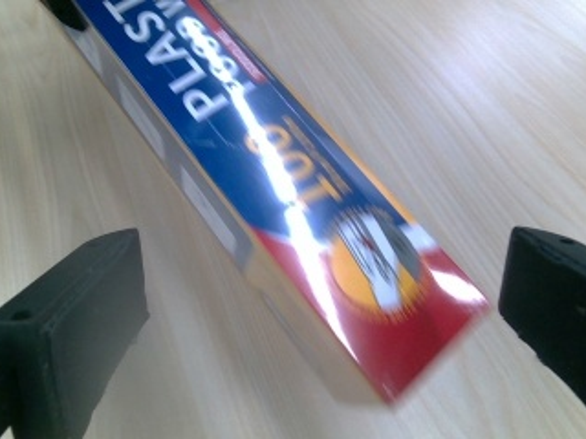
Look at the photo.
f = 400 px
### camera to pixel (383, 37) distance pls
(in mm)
355

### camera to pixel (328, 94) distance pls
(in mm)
321

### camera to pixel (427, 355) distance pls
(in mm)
123

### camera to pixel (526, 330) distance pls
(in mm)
87

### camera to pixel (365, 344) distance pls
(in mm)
123

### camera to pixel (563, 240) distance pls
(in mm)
83

